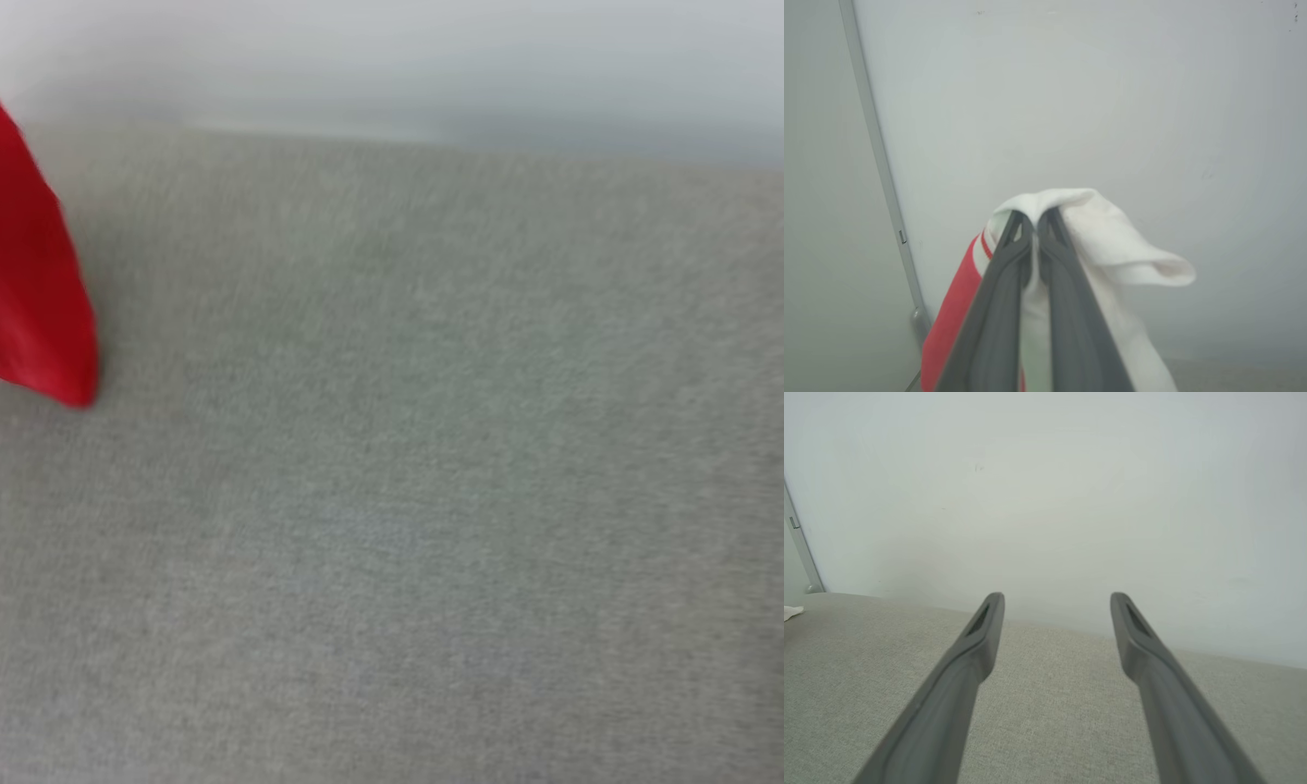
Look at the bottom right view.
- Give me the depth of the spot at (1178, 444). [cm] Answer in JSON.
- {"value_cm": 44.3}
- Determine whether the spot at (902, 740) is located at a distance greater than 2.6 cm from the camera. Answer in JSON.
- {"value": true}
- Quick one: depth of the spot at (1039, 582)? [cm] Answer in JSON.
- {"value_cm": 62.9}
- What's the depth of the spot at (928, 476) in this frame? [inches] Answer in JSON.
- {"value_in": 24.1}
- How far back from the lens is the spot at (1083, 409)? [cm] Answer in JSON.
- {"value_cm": 46.9}
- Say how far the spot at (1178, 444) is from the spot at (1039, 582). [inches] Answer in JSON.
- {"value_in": 15.2}
